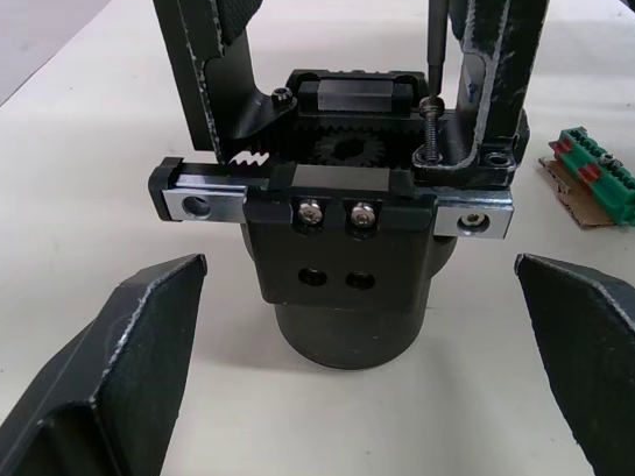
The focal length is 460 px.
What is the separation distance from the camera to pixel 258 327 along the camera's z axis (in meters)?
0.144

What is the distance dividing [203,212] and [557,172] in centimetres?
15.3

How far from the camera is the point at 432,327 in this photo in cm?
14.1

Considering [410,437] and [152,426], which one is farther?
[410,437]

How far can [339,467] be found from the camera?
0.114 metres

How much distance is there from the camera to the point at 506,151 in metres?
0.087

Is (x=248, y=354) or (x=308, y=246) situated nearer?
(x=308, y=246)

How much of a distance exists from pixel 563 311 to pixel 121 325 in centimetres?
7.4

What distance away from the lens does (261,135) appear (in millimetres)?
104

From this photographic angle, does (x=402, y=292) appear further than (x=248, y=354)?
No

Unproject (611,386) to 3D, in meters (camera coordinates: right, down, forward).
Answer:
(0.045, 0.023, 0.068)

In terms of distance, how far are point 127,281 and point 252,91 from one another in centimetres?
5.5

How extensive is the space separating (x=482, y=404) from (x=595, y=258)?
7.5 centimetres

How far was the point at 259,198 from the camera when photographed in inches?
3.37

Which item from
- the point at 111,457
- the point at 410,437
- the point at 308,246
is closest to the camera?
the point at 111,457

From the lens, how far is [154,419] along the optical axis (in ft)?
0.236

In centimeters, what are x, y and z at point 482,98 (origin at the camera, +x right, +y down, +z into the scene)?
(2.9, -2.4, 8.0)

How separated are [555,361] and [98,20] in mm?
369

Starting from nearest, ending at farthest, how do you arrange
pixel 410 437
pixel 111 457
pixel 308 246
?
1. pixel 111 457
2. pixel 308 246
3. pixel 410 437

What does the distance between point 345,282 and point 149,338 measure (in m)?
0.039

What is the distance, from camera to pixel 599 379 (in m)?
0.071

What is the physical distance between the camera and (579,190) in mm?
180

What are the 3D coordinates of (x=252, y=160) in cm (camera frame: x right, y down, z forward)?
(-1.5, -1.9, 11.0)
